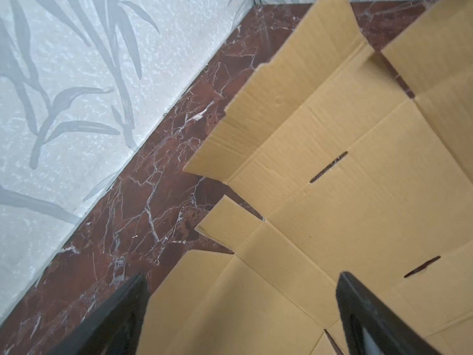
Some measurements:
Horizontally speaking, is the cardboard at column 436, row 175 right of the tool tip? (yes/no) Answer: yes
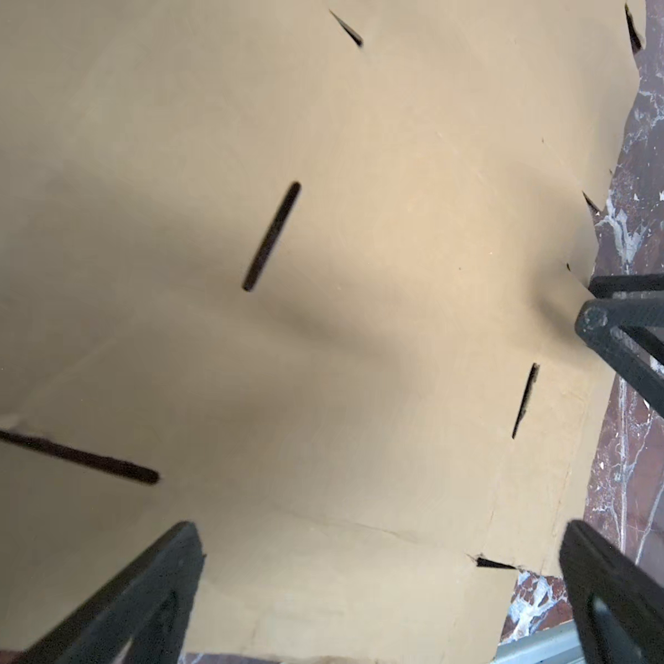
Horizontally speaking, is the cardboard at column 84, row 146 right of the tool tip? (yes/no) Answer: no
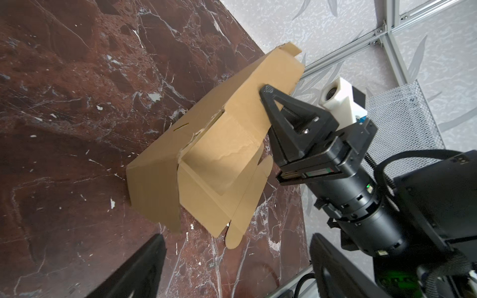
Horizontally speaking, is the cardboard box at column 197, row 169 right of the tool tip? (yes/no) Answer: no
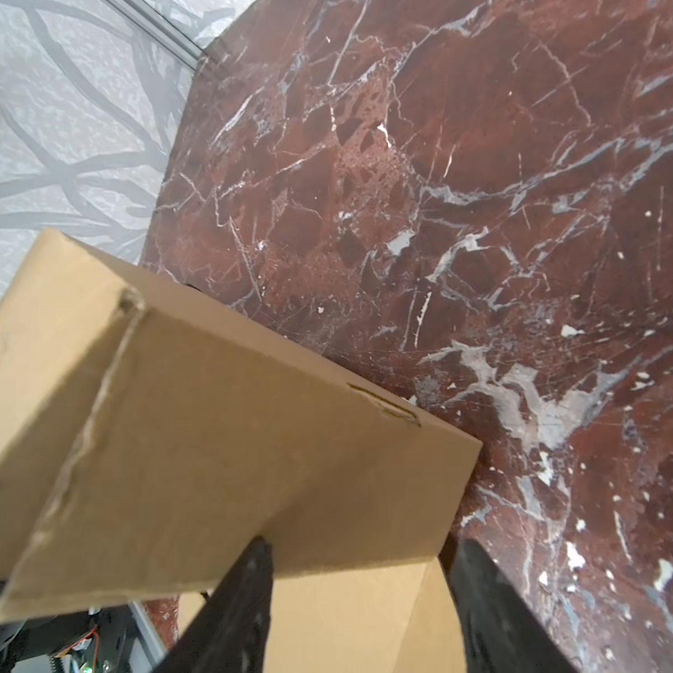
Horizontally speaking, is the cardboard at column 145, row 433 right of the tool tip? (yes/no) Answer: no
